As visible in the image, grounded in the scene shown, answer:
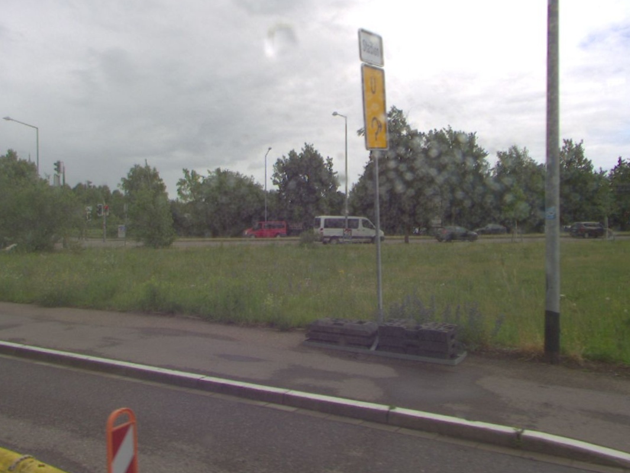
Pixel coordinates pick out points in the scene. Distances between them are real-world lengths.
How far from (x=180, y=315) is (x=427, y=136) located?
130 ft

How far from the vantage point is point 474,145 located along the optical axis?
7573cm

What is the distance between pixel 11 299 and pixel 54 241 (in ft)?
55.5

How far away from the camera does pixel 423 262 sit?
24038mm

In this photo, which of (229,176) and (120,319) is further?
(229,176)

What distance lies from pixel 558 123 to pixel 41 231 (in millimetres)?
24892

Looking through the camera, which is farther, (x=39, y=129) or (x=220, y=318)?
(x=39, y=129)

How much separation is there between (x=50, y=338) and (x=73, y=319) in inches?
53.8

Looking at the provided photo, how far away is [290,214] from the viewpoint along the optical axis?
71.3 meters

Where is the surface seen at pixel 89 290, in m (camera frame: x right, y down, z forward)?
(-4.31, 1.00, 10.94)

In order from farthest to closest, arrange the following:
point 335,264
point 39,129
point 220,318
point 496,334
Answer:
1. point 39,129
2. point 335,264
3. point 220,318
4. point 496,334

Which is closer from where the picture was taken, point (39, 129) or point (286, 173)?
point (39, 129)

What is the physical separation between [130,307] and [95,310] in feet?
1.98

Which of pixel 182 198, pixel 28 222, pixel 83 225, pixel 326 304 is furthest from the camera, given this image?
pixel 182 198

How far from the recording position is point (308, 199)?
70156mm

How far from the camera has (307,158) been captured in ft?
224

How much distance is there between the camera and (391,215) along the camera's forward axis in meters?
79.7

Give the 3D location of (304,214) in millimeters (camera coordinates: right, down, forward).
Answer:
(-1342, -2731, 72836)

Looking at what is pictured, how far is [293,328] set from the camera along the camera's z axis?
7971 mm

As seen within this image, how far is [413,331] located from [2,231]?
23.9 metres

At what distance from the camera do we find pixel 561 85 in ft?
20.1

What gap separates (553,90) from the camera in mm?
6145

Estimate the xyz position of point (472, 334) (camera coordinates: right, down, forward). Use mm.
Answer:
(1811, 1079, 6783)
